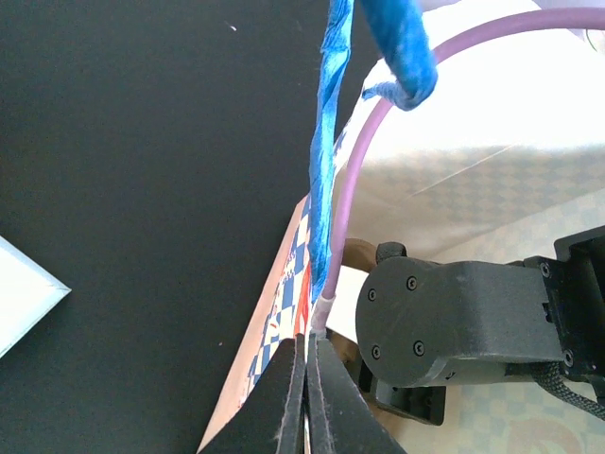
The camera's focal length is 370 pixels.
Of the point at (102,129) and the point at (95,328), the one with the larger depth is the point at (102,129).
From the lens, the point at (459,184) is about 26.2 centimetres away.
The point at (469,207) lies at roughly 27.5 centimetres from the camera.
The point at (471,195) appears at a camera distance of 26.5 centimetres.
